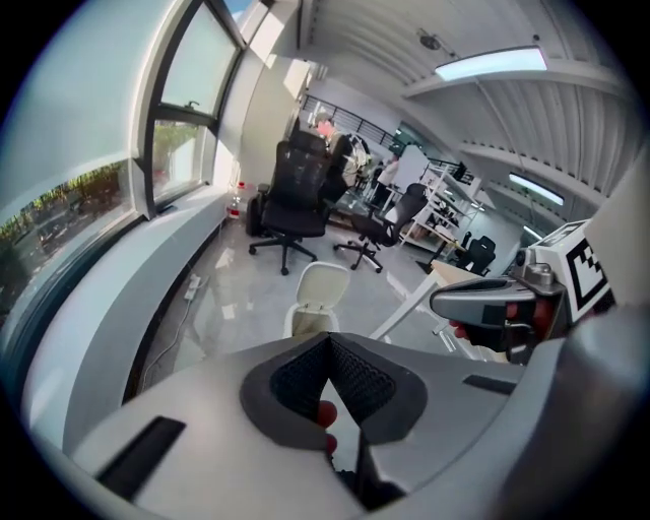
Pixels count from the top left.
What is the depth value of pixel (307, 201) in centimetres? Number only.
140.1

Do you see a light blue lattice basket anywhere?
No

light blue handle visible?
No

